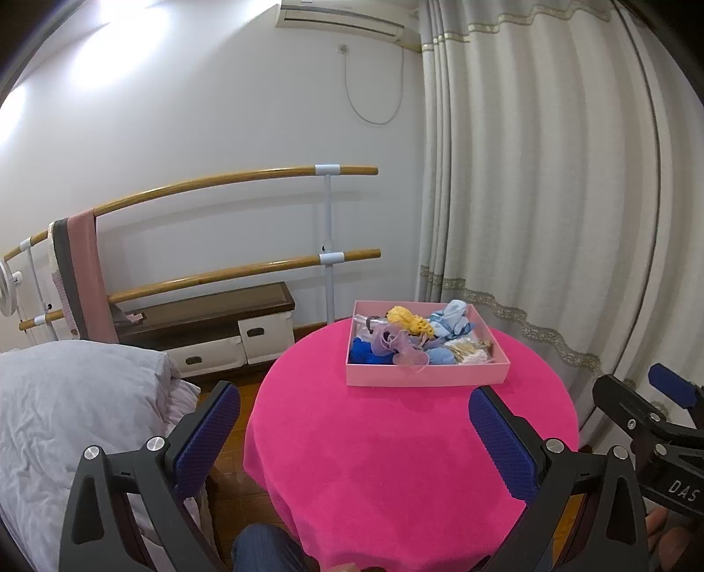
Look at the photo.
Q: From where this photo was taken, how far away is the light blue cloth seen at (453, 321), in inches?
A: It's roughly 19.3 inches from the lens.
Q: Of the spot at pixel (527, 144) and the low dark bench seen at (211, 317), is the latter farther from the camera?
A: Yep
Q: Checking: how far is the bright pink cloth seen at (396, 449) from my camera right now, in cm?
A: 30.9 centimetres or so.
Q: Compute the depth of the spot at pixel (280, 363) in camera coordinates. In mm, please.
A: Its depth is about 490 millimetres.
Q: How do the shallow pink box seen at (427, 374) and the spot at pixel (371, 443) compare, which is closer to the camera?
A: Pretty sure it's the spot at pixel (371, 443).
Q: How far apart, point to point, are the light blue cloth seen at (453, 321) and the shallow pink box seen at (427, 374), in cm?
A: Approximately 15.5 centimetres.
